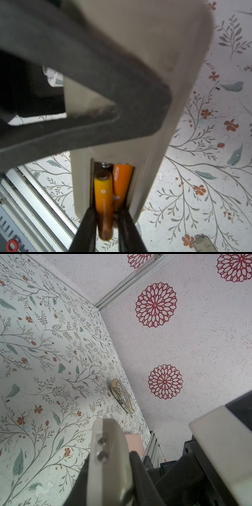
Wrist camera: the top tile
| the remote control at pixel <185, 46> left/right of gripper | Right. |
